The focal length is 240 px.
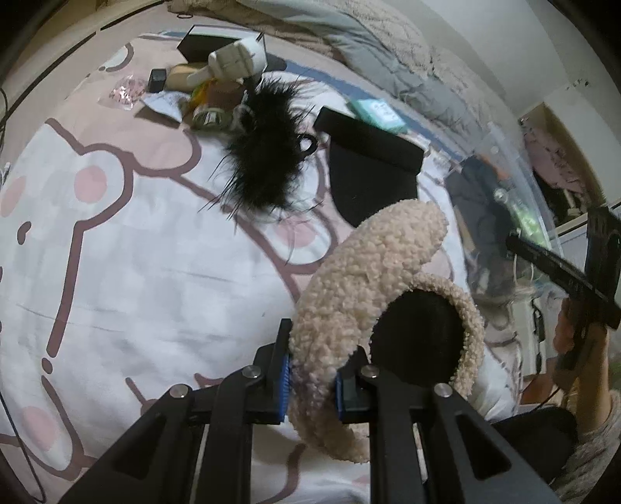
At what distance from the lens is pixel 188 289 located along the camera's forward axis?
0.597 feet

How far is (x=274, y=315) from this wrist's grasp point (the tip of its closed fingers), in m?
0.09

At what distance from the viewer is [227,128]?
10.18 inches

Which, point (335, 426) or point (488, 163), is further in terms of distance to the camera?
point (488, 163)

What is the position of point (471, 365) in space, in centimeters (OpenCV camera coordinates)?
(10.4, 6.4, 11.6)

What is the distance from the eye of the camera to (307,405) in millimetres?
86

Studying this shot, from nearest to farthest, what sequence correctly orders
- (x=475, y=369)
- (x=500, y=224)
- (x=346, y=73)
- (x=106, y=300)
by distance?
(x=475, y=369)
(x=106, y=300)
(x=500, y=224)
(x=346, y=73)

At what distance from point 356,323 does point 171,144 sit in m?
0.28

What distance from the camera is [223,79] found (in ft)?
0.68

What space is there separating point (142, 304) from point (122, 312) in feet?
0.06

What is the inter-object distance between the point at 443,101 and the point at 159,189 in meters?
0.90

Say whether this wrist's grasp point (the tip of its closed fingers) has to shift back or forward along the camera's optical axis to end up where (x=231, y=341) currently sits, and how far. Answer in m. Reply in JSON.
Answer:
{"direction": "forward", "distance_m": 0.053}

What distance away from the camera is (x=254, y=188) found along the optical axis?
24.5 centimetres

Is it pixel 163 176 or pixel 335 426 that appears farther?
pixel 163 176

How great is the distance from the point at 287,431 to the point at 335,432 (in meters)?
0.12

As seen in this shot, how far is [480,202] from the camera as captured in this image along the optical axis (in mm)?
394

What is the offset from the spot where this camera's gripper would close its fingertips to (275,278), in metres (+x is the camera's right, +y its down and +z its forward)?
(-0.031, -0.022, 0.095)

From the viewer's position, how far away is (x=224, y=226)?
22.0 centimetres

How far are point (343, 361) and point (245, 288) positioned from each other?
141mm

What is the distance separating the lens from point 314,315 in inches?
3.73

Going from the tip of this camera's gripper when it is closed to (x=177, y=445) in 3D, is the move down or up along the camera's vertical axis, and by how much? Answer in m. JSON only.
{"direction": "down", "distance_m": 0.017}

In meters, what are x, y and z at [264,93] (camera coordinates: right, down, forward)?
(-0.054, -0.209, 0.232)

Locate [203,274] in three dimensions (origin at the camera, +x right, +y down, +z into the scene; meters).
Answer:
(-0.091, 0.008, 0.194)

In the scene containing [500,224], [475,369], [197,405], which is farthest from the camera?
[500,224]

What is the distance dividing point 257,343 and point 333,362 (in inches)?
4.90

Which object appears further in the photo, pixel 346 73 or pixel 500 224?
pixel 346 73

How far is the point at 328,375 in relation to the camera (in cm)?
8.4
